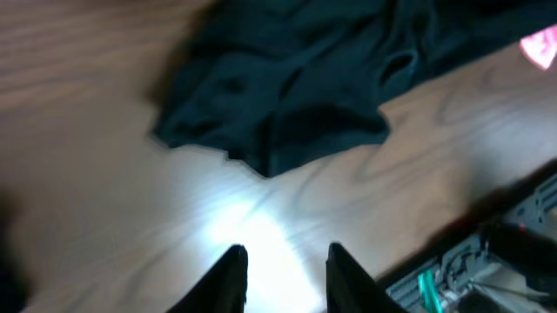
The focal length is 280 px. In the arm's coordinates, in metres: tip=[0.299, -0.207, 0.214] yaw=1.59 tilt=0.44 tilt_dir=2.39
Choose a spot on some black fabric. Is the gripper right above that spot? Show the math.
Black fabric: pixel (292, 70)
Spot straight below the gripper: (215, 159)
Gap right in the picture ~ 0.084 m
Gap up in the picture ~ 0.096 m
Picture right, in the arm's axes = (cos(yaw), sin(yaw)) = (cos(1.59), sin(1.59)) = (-0.019, 1.000)
Picture up, in the arm's axes = (-sin(yaw), cos(yaw)) = (-1.000, -0.019)
Move = gap right * picture right + gap up * picture up = 0.084 * (-0.019, 1.000) + 0.096 * (-1.000, -0.019) = (-0.098, 0.082) m
Target = tip + move = (0.299, -0.207) + (-0.098, 0.082) = (0.201, -0.125) m
Length of the move = sqrt((-0.098)**2 + 0.082**2) = 0.128 m
Lined up (within 0.02 m)? 0.128 >= 0.02, so no
